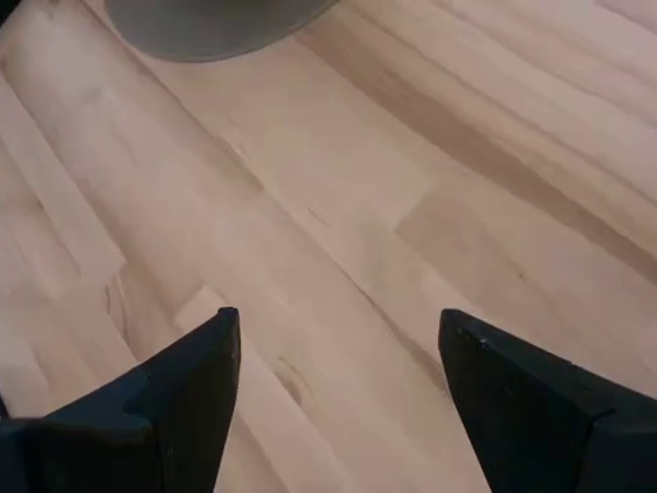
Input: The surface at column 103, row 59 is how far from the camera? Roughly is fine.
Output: It's 48 centimetres away.
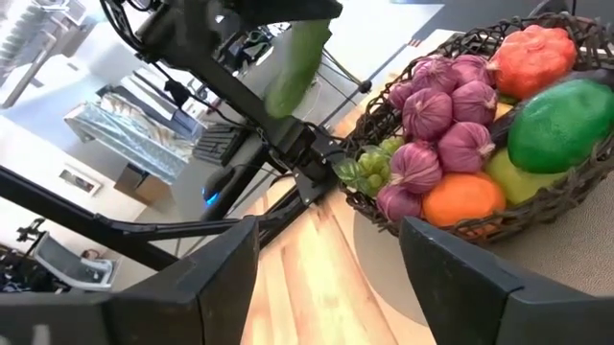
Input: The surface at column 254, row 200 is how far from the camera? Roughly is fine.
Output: It's 83 centimetres away.
